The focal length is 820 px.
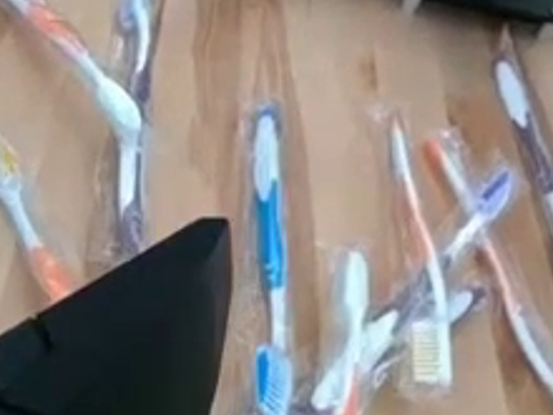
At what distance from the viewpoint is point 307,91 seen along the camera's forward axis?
18.46 inches

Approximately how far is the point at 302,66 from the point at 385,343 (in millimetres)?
195

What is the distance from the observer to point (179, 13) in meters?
0.486

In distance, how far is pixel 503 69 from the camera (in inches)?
20.62

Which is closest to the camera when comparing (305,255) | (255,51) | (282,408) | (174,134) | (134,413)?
(134,413)

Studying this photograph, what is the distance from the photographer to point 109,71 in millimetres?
441

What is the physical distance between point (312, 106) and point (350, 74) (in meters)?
0.043

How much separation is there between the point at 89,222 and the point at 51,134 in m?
0.055

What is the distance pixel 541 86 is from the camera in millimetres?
531

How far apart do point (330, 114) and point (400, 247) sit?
0.315 feet

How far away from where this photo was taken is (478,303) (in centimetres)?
40.0

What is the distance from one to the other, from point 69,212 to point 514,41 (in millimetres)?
336

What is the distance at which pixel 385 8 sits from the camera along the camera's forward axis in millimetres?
543

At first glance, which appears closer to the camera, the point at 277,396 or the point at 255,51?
the point at 277,396

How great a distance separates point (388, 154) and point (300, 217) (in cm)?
7.4

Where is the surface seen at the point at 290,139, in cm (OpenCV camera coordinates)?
(0.8, -3.7, 44.2)

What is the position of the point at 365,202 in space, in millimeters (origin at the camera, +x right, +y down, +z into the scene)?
(47, -3, 424)

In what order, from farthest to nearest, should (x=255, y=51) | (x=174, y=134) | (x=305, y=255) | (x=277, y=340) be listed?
1. (x=255, y=51)
2. (x=174, y=134)
3. (x=305, y=255)
4. (x=277, y=340)

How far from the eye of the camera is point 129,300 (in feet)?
0.268

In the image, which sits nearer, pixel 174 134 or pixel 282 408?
pixel 282 408

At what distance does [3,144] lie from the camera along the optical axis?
0.392 metres

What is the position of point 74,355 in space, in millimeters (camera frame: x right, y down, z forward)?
(-16, 12, 71)

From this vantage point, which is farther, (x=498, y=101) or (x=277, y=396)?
(x=498, y=101)
